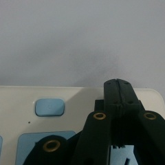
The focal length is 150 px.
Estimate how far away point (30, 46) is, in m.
0.148
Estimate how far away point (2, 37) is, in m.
0.144
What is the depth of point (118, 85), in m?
0.097
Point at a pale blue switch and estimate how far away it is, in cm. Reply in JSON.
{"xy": [49, 106], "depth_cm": 10.0}
